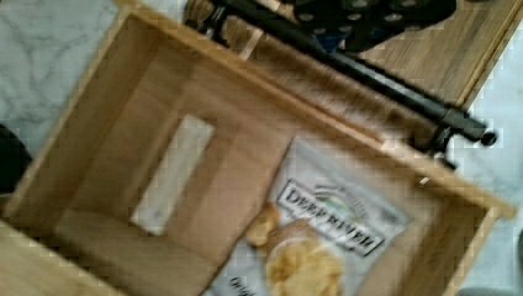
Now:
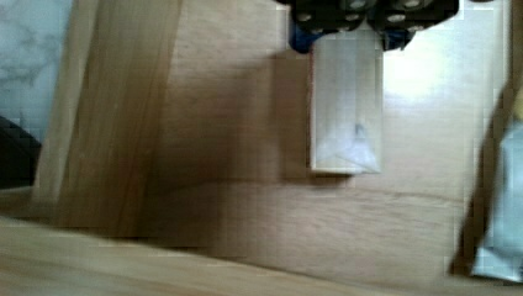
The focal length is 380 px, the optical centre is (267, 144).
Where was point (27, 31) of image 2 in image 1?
[44, 98]
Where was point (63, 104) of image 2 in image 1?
[27, 177]
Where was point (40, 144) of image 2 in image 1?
[31, 159]
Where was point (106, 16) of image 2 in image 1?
[55, 147]
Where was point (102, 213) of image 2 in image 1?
[36, 215]
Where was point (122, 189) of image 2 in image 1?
[51, 205]
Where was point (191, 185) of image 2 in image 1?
[90, 210]
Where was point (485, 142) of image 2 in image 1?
[236, 239]
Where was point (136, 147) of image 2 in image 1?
[64, 187]
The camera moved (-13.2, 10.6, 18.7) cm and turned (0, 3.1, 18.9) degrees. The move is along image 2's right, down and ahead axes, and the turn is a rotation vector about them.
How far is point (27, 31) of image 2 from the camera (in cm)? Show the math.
Match in image 1: (44, 98)
Lens distortion: small
With the camera's turn undone = (44, 98) rotated by (0, -3.1, -18.9) degrees = (13, 177)
Parallax in y = 177 - 31 = 146 px
Pixels from centre = 177 - 144 = 33 px
Depth = (focal length * move down - pixels from centre * move ahead) / parallax = (380 * 10.6 - 33 * 18.7) / 146 = (4028 - 617.1) / 146 = 3410.9 / 146 = 23.4 cm
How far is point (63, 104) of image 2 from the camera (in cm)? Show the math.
Match in image 1: (27, 177)
Lens distortion: small
With the camera's turn undone = (27, 177) rotated by (0, -3.1, -18.9) degrees = (22, 260)
Parallax in y = 260 - 104 = 156 px
Pixels from centre = 260 - 144 = 116 px
Depth = (focal length * move down - pixels from centre * move ahead) / parallax = (380 * 10.6 - 116 * 18.7) / 156 = (4028 - 2169.2) / 156 = 1858.8 / 156 = 11.9 cm
